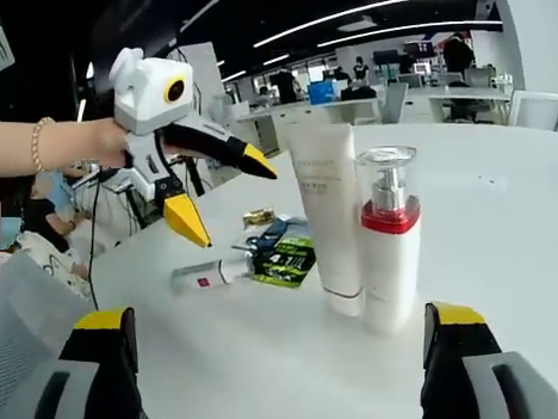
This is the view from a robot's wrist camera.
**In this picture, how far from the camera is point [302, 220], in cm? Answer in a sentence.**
The estimated depth of point [302, 220] from the camera is 44.4 centimetres.

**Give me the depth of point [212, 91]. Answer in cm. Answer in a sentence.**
From the lens, point [212, 91] is about 433.2 centimetres away.

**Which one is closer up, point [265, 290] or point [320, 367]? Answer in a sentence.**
In this photo, of point [265, 290] and point [320, 367], the one closer to the camera is point [320, 367].

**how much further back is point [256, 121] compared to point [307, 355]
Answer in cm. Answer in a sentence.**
How much farther point [256, 121] is than point [307, 355] from the camera: 360.5 centimetres.

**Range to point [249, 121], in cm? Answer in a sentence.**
The camera is separated from point [249, 121] by 374.9 centimetres.

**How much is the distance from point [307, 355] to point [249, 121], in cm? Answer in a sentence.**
The distance separating point [307, 355] and point [249, 121] is roughly 387.8 centimetres.

